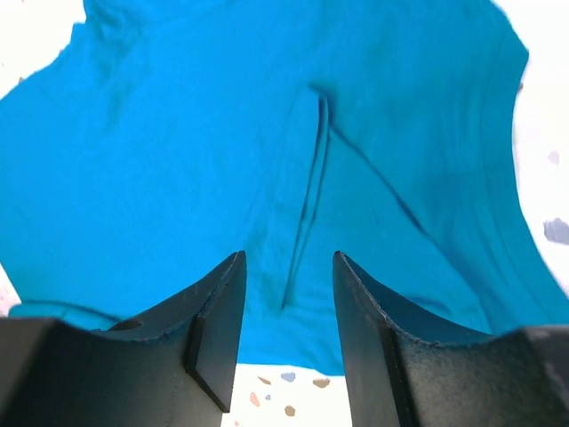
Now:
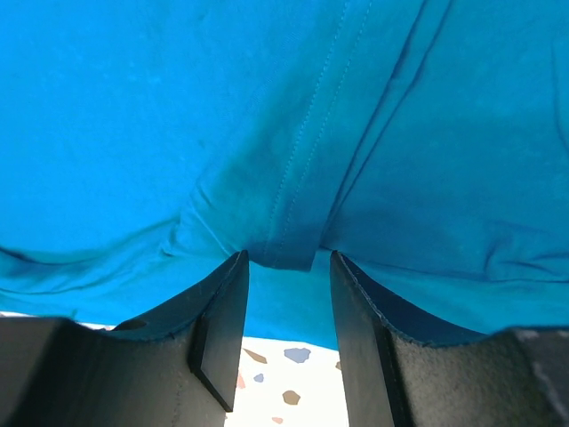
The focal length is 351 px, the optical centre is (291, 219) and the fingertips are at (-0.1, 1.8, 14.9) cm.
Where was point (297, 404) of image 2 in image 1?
[294, 415]
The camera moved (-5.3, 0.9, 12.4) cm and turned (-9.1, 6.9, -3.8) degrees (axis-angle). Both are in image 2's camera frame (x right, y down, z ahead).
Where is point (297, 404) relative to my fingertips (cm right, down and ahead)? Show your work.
In image 1: (294, 415)
Lens distortion: small
Corrected for the turn = (294, 415) rotated by (9.1, -6.9, 3.8) degrees = (242, 347)
Disparity in y = 347 − 404 = -57 px
Pixels from centre = 347 − 219 = 128 px
Depth = (focal length × move down − pixels from centre × move ahead) / disparity = (351 × 0.9 − 128 × 12.4) / (-57) = (315.9 − 1587.2) / (-57) = -1271.3 / (-57) = 22.3 cm
Right of the camera = (x − centre x) × depth / focal length = (297 − 291) × 22.3 / 351 = 0.4 cm
Down from the camera = (y − centre y) × depth / focal length = (404 − 219) × 22.3 / 351 = 11.8 cm
From the fingertips = (right, down, depth) − fingertips = (0.4, 11.8, 22.3) − (-0.1, 1.8, 14.9) = (0.5, 10.0, 7.4) cm
Would the fingertips close on that exact spot? no
